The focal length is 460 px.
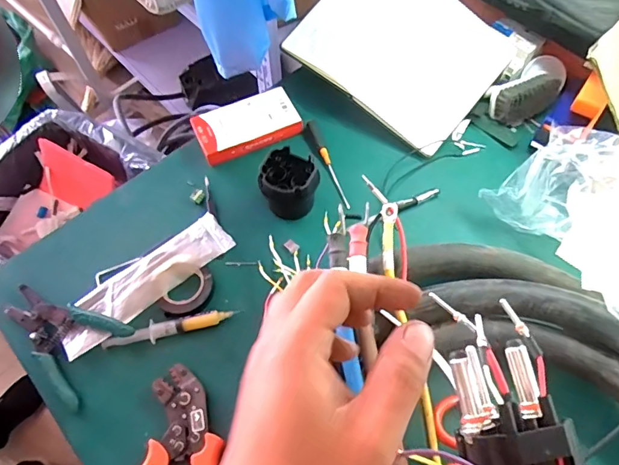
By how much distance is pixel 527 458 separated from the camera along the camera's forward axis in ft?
0.763

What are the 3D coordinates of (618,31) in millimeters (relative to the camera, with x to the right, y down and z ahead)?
(365, -238, 546)

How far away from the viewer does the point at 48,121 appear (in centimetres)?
115.2

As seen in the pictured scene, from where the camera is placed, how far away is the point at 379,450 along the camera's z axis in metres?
0.175

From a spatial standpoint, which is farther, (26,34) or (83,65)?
(26,34)

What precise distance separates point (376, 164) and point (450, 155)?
113 millimetres

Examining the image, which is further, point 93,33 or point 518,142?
point 93,33

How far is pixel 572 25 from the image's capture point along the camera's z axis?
24.18 inches

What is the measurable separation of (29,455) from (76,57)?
4.440ft

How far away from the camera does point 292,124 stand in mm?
682

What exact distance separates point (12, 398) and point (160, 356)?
1.209m

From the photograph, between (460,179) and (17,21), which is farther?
(17,21)

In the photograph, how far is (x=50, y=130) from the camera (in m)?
1.152

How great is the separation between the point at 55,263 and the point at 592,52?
0.719 meters

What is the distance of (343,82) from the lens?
2.243 ft

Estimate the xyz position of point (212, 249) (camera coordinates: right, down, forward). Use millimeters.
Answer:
(-121, 21, 576)

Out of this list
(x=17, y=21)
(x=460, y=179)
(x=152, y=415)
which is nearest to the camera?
(x=152, y=415)

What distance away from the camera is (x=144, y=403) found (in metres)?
0.514

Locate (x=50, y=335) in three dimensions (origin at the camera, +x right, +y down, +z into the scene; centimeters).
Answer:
(-30.3, 12.1, 54.0)

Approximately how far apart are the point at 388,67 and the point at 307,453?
641 mm

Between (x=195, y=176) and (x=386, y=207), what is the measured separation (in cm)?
29.2

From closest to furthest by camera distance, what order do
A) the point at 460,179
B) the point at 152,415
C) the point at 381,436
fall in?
the point at 381,436 < the point at 152,415 < the point at 460,179

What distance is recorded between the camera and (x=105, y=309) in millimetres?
553
